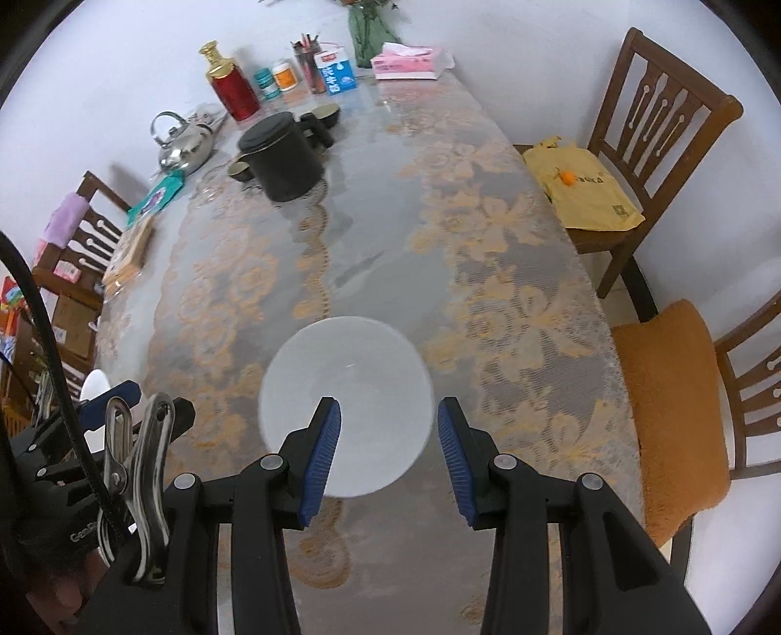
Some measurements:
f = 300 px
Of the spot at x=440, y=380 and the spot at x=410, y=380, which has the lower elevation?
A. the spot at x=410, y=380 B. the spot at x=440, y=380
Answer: B
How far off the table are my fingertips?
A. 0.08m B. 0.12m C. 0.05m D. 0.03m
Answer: B
